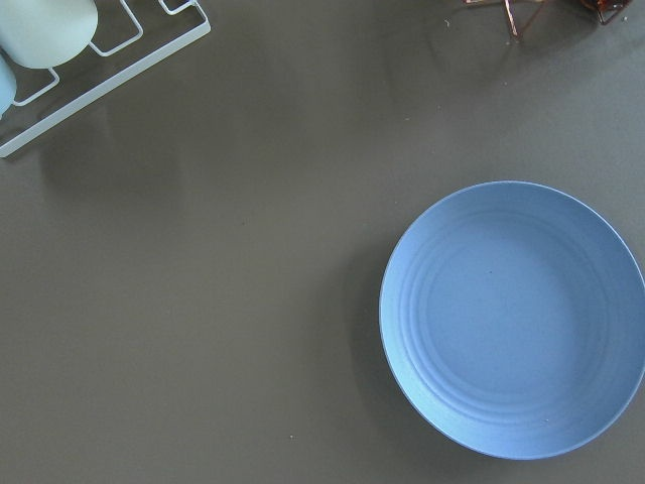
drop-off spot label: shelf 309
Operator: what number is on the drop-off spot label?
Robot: shelf 309
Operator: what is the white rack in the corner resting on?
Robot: it's resting on a plain grey surface.
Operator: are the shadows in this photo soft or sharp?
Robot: soft
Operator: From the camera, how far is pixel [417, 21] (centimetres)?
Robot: 45.3 centimeters
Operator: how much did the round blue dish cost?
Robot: i can't tell its price from a photo.
